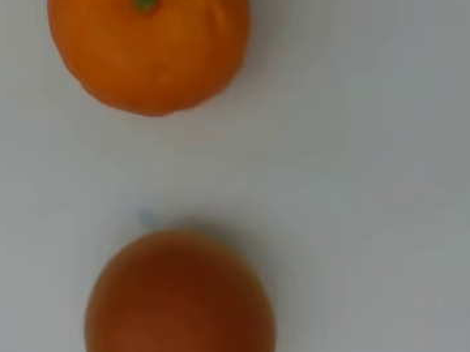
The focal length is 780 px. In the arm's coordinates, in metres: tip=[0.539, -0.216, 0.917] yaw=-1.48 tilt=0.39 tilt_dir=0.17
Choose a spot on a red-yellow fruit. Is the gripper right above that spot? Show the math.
Red-yellow fruit: at (179, 313)
Spot straight below the gripper: (208, 160)
Gap right in the picture ~ -0.009 m
Gap up in the picture ~ -0.044 m
Picture right, in the arm's axes = (cos(yaw), sin(yaw)) = (cos(-1.48), sin(-1.48)) = (0.091, -0.996)
Picture up, in the arm's axes = (-sin(yaw), cos(yaw)) = (0.996, 0.091)
Move = gap right * picture right + gap up * picture up = -0.009 * (0.091, -0.996) + (-0.044) * (0.996, 0.091) = (-0.045, 0.005) m
Goal = tip + move = (0.539, -0.216) + (-0.045, 0.005) = (0.494, -0.211) m
Distance to move = sqrt((-0.045)**2 + 0.005**2) = 0.045 m
Lined up (within 0.02 m)? 0.045 >= 0.02, so no
